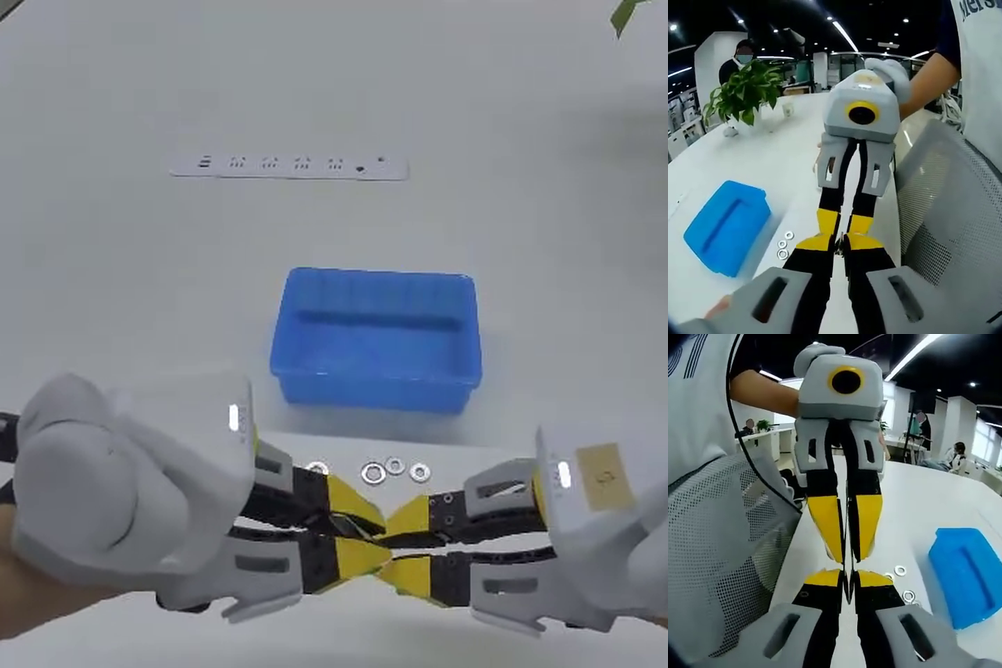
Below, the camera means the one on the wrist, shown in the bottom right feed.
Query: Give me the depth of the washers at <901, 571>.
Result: 187 mm
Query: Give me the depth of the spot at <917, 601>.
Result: 139 mm
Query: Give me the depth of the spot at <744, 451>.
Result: 197 mm
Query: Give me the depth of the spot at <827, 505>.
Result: 100 mm
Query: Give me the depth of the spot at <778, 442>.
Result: 3216 mm
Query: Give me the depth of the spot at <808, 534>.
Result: 253 mm
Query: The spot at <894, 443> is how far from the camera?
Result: 2021 mm
